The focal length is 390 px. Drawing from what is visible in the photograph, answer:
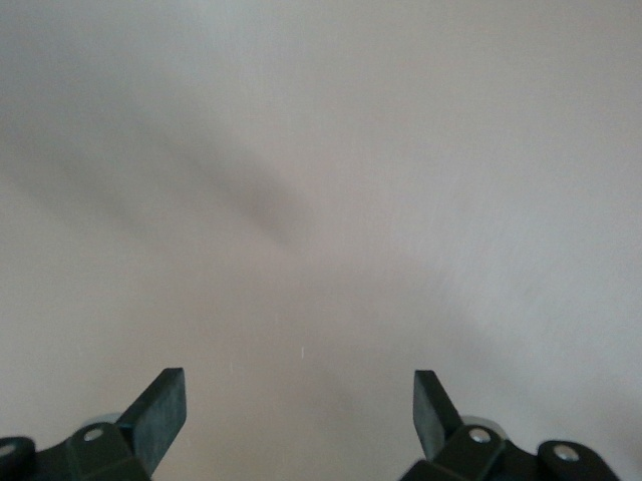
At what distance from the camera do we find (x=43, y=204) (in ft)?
0.906

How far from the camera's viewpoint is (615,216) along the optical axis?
11.27 inches

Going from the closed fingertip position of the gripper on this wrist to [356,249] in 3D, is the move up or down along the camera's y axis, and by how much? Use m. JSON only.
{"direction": "up", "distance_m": 0.059}

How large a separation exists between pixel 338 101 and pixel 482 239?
0.476ft

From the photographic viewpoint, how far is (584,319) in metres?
0.307

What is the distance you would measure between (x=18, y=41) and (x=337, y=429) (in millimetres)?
364

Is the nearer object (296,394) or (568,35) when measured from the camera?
(568,35)

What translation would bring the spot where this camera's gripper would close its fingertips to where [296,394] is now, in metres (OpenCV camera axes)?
(-0.012, 0.061, 0.154)

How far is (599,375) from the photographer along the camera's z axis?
32.0 centimetres

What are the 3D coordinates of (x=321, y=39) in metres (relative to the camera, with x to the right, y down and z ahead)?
(-0.002, -0.135, 0.253)

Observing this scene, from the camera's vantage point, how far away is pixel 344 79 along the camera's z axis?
0.260 meters

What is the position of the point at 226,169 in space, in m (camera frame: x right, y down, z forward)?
(-0.069, -0.053, 0.273)

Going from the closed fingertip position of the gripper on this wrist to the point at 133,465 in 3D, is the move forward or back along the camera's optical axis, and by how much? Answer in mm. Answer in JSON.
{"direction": "back", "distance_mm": 76}

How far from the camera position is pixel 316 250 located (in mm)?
289

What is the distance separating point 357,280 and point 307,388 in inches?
3.99

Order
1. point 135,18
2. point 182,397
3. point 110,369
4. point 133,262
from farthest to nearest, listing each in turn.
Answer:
1. point 110,369
2. point 133,262
3. point 135,18
4. point 182,397

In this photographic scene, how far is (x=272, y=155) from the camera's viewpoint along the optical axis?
0.890 feet

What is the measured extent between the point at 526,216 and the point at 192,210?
24.4 cm

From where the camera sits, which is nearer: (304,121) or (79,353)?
(304,121)

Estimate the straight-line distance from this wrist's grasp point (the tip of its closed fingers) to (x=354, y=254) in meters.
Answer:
0.141

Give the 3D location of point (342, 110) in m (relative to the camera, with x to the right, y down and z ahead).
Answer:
(0.013, -0.091, 0.265)

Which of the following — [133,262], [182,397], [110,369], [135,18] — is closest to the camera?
[182,397]

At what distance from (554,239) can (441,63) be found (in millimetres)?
154

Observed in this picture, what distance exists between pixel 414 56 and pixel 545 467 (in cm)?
24.3

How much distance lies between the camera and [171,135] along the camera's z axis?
266mm

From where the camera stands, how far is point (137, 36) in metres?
0.251
